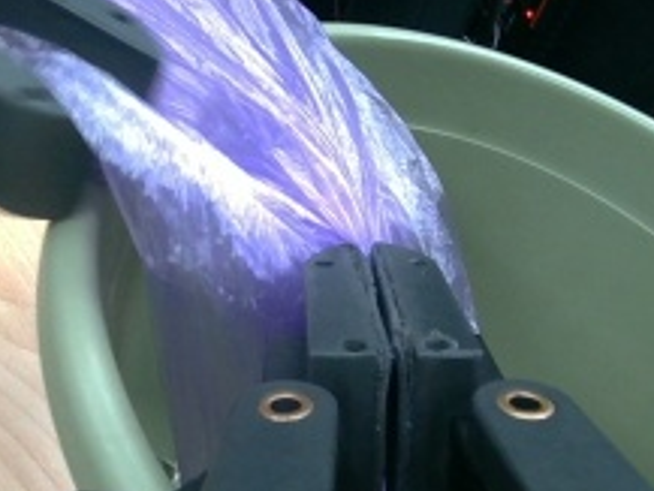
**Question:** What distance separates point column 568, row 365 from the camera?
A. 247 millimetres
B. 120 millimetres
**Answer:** A

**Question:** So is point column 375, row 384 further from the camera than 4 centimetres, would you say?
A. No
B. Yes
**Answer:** B

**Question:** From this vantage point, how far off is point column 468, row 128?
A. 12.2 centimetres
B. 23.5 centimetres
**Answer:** B

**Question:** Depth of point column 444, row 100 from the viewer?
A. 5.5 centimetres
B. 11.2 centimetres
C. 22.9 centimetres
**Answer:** C

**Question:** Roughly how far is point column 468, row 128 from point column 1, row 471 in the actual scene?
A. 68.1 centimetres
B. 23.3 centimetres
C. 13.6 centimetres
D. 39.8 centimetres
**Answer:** B

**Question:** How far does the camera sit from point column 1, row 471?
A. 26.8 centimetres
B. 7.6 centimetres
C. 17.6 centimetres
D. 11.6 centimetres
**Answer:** A

